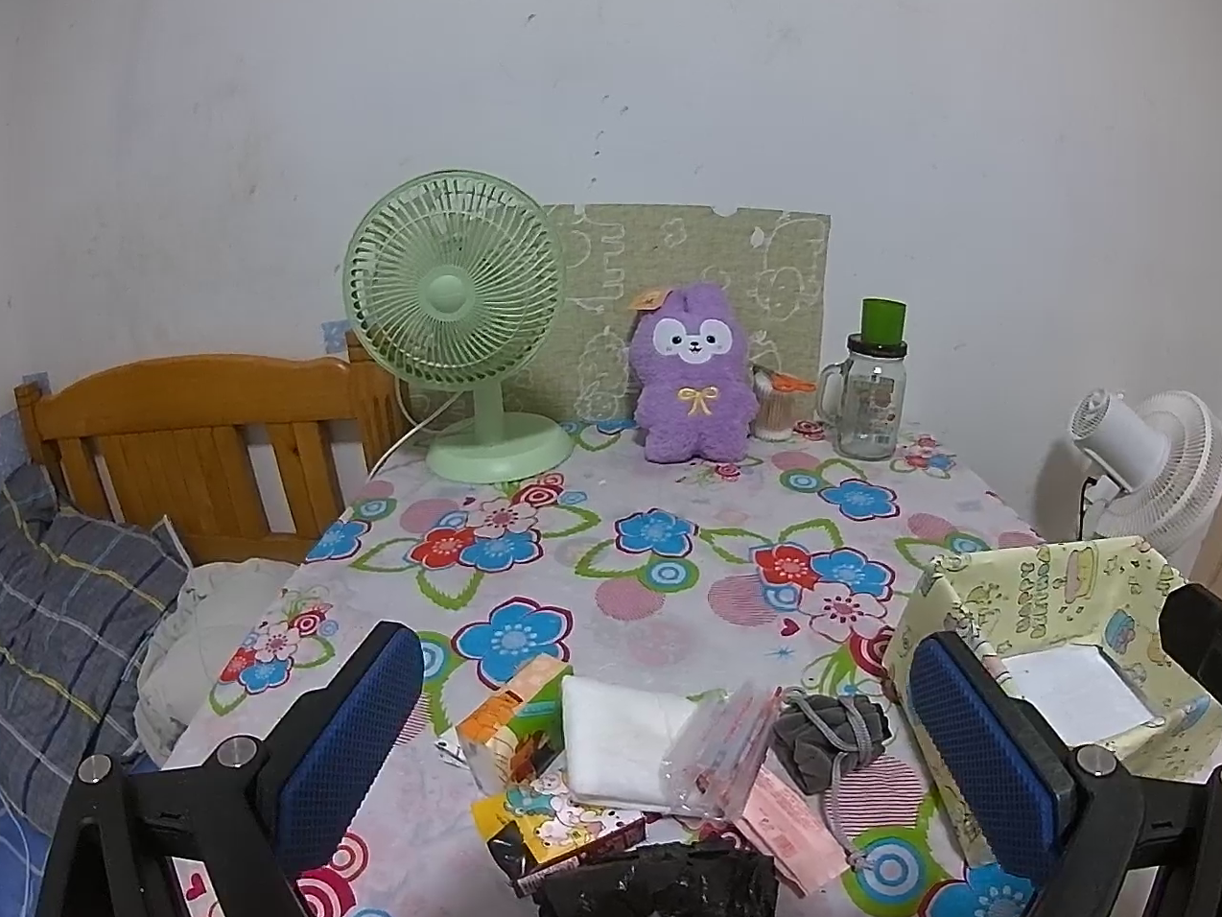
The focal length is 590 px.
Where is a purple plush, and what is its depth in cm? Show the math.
Location: (698, 405)
Opposite edges: (639, 378), (748, 369)
Size in the image = sqrt((748 - 639)^2 + (378 - 369)^2) = 109 px
Physical size ≈ 12.7 cm
Distance from the camera = focal length * physical size / size in the image = 590 * 12.7 / 109 = 68.7 cm
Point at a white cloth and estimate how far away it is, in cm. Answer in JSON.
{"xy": [619, 734], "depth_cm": 27.0}
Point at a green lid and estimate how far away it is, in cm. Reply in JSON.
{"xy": [880, 314], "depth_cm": 62.2}
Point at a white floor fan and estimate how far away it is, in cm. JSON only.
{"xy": [1163, 452], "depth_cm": 65.1}
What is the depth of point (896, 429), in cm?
66.8
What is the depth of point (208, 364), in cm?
67.1
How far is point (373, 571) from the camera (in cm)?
45.3
